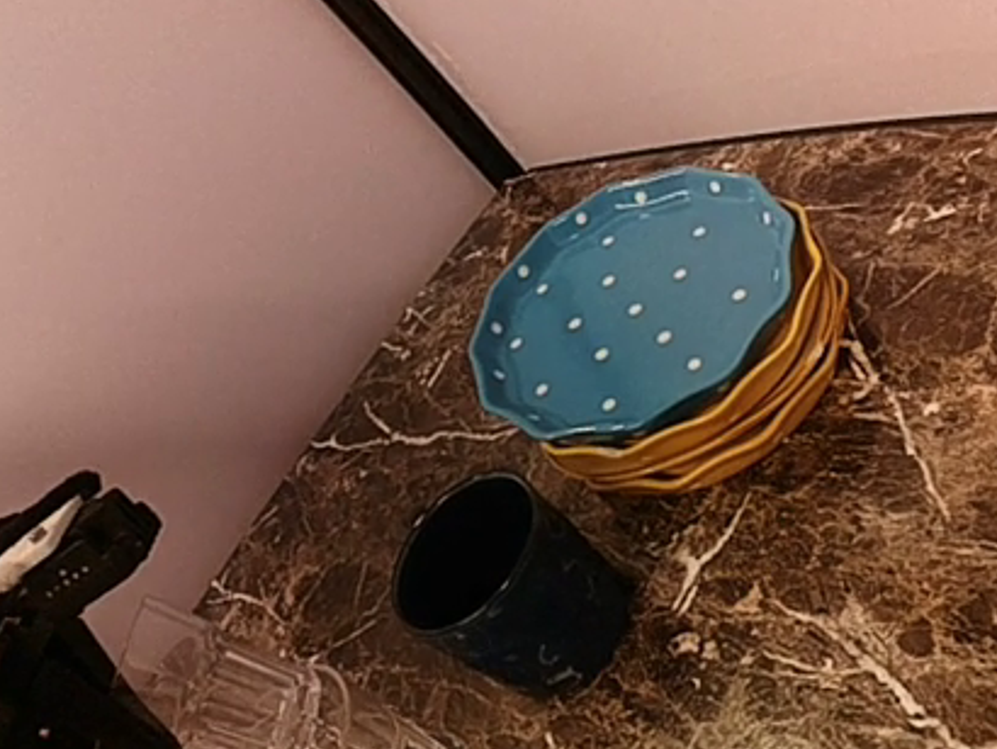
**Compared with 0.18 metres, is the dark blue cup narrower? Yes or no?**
yes

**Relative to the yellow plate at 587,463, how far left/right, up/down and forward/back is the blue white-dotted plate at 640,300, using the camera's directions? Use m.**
0.033 metres right, 0.088 metres up and 0.033 metres forward

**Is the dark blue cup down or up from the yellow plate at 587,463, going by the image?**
down

